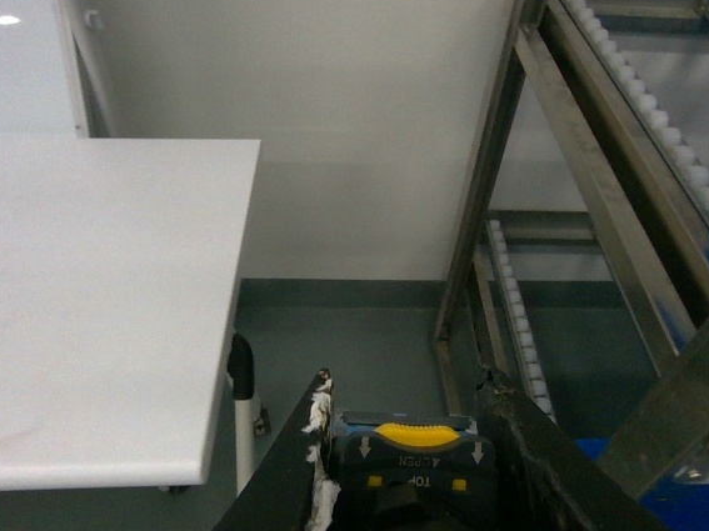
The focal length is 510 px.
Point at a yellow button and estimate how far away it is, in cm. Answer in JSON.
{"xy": [419, 434], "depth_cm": 8.3}
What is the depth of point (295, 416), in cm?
8.1
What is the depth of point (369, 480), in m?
0.08
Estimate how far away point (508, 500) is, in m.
0.08
